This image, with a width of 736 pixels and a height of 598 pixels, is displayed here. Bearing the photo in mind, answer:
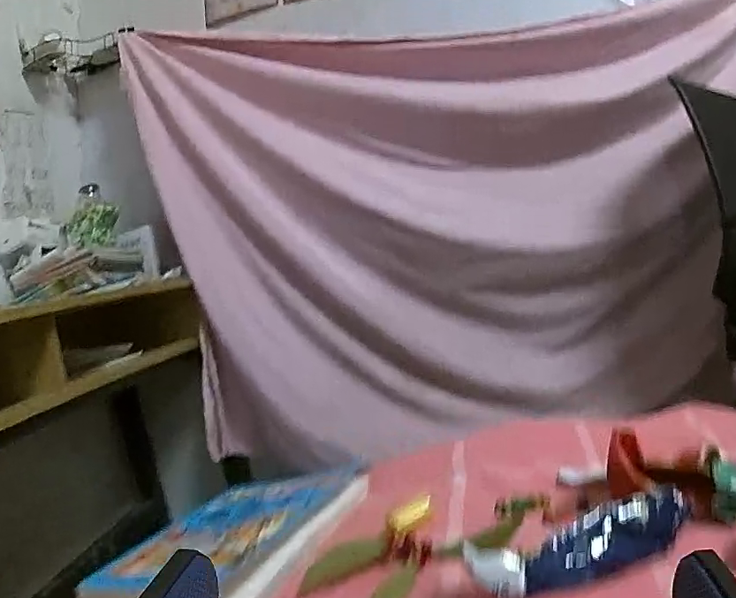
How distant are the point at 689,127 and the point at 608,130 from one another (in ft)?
0.660

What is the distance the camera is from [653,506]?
0.240 m

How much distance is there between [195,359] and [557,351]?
809mm

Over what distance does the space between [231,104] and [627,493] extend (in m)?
1.156

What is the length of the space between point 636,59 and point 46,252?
4.520 ft

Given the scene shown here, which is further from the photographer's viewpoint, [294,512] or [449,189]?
[449,189]

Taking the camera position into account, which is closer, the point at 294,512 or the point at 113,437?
the point at 294,512

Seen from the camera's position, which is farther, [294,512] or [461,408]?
[461,408]

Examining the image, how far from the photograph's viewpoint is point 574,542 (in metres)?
0.230

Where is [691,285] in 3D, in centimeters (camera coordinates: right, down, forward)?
(70.0, -5.4, 104.2)

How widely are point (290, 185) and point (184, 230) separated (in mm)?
251

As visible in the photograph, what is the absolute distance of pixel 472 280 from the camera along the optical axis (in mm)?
1110

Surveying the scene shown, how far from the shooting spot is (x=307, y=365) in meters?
1.147

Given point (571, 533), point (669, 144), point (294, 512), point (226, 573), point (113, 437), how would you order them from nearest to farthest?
point (571, 533)
point (226, 573)
point (294, 512)
point (669, 144)
point (113, 437)

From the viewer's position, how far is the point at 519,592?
198 millimetres

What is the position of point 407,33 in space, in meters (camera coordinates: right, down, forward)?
(0.073, -0.632, 1.170)

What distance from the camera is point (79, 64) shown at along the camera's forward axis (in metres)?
1.247

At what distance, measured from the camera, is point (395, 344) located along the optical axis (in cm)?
112.8

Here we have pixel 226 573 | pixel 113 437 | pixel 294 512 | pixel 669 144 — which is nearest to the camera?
pixel 226 573

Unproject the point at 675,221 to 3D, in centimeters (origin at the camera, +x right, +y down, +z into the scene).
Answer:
(64.9, -19.3, 103.2)

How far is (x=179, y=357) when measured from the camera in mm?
1119

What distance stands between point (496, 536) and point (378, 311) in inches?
34.25

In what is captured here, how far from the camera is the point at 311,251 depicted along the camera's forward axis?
3.763 feet
